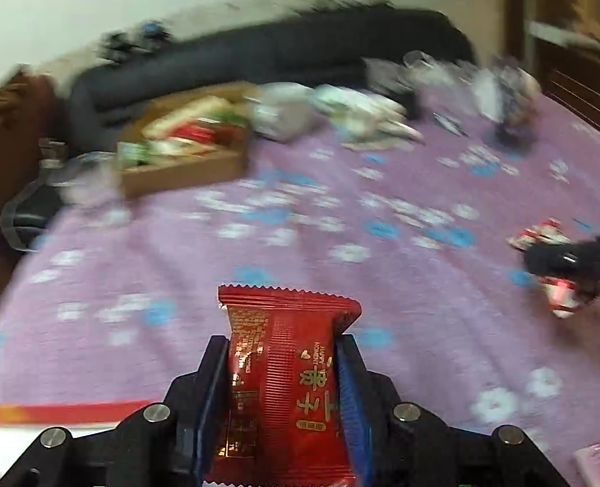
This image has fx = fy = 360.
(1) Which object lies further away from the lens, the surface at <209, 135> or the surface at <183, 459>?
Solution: Of the surface at <209, 135> and the surface at <183, 459>, the one with the larger depth is the surface at <209, 135>.
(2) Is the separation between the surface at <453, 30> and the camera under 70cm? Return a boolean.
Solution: False
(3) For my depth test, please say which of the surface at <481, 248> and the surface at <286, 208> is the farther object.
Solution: Measured from the camera, the farther of the surface at <481, 248> and the surface at <286, 208> is the surface at <286, 208>.
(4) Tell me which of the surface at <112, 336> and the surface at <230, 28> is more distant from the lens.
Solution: Of the surface at <112, 336> and the surface at <230, 28>, the one sitting further away is the surface at <230, 28>.
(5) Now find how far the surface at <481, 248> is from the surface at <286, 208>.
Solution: The surface at <481, 248> lies at a distance from the surface at <286, 208> of about 19.0cm.
